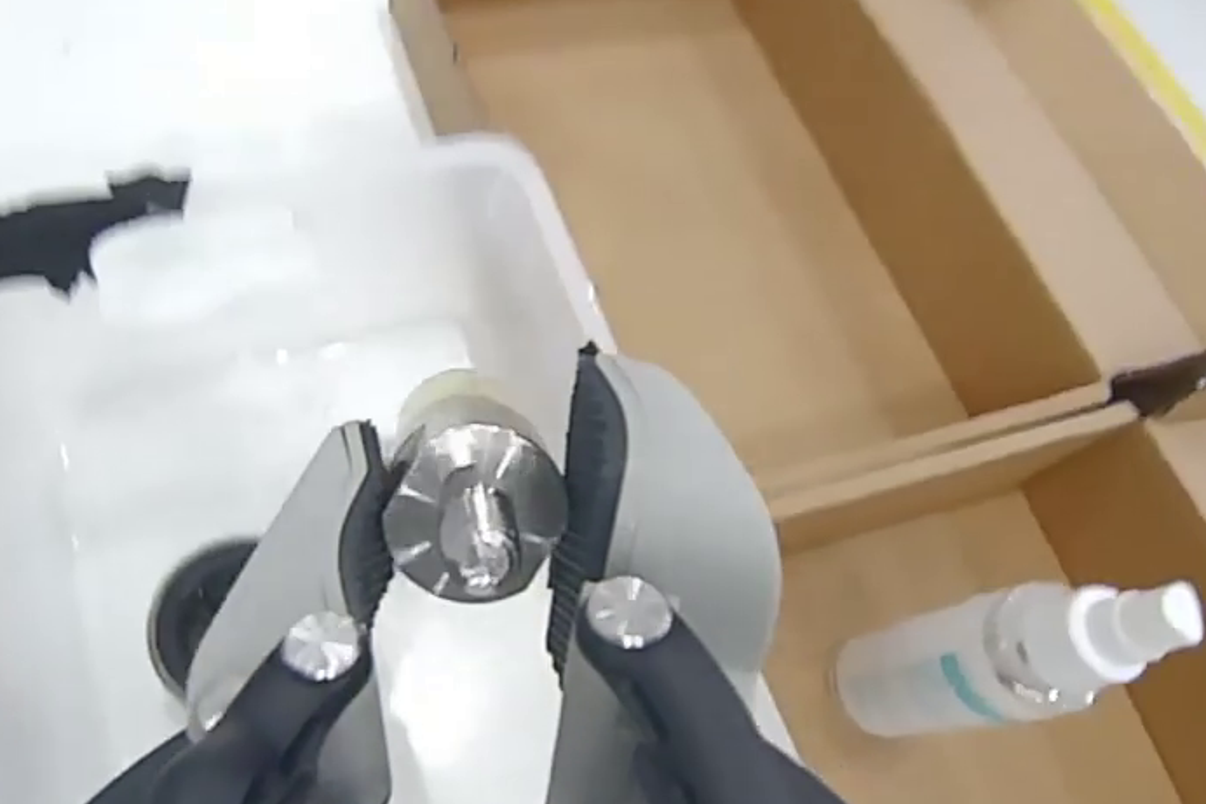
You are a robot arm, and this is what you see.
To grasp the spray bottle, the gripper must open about 40 millimeters.
